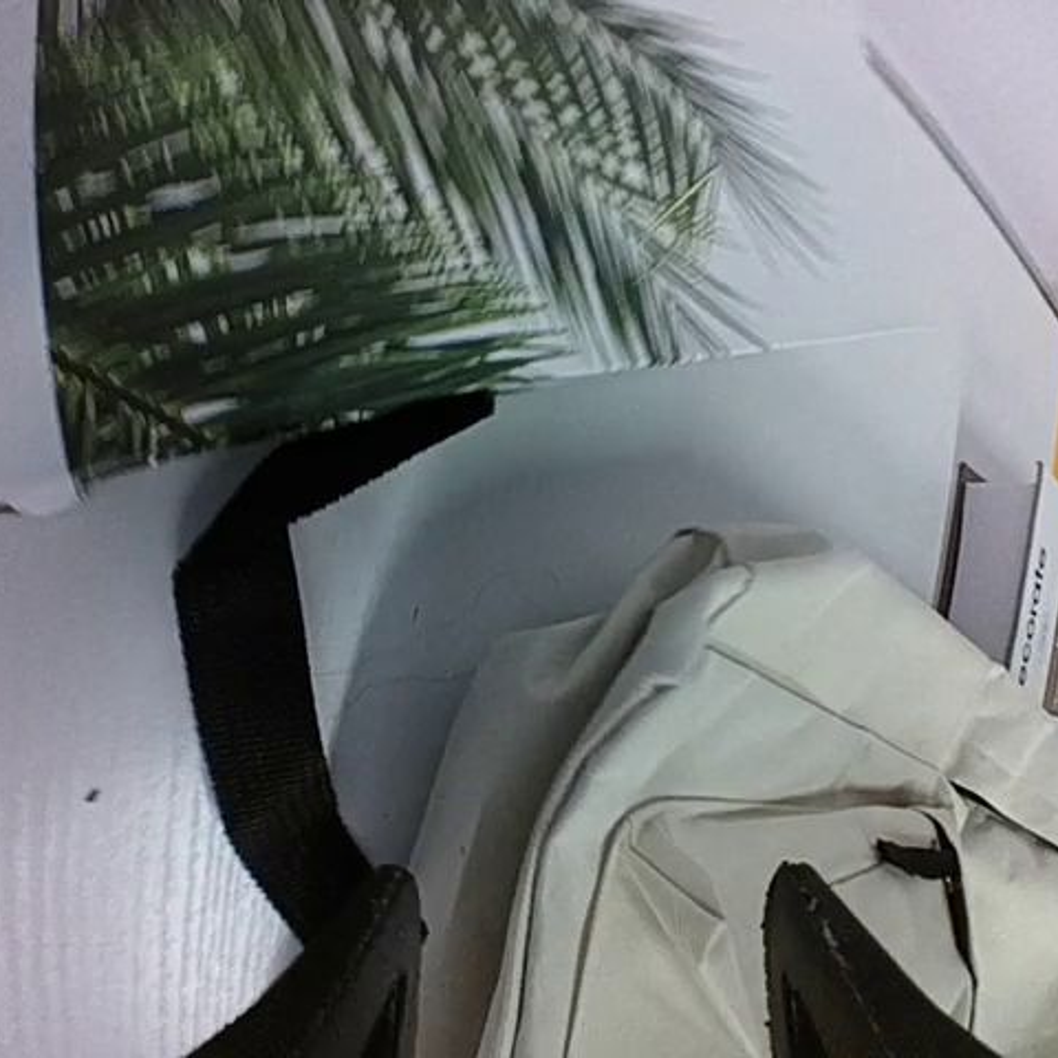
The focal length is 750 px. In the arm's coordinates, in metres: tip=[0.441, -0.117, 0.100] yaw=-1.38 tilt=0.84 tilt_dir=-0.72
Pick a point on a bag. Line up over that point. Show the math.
Bag: at (770, 706)
Where the gripper would land: (351, 752)
Gap right in the picture ≈ 0.092 m
Gap up in the picture ≈ 0.006 m
Picture right, in the arm's axes = (cos(yaw), sin(yaw)) = (cos(-1.38), sin(-1.38)) = (0.190, -0.982)
Picture up, in the arm's axes = (-sin(yaw), cos(yaw)) = (0.982, 0.190)
Move = gap right · picture right + gap up · picture up = 0.092 · (0.190, -0.982) + 0.006 · (0.982, 0.190) = (0.023, -0.089) m
New position = tip + move = (0.441, -0.117) + (0.023, -0.089) = (0.464, -0.206) m
Distance to move = √(0.023² + (-0.089)²) = 0.092 m
Already lined up (within 0.02 m)? 0.092 ≥ 0.02, so no
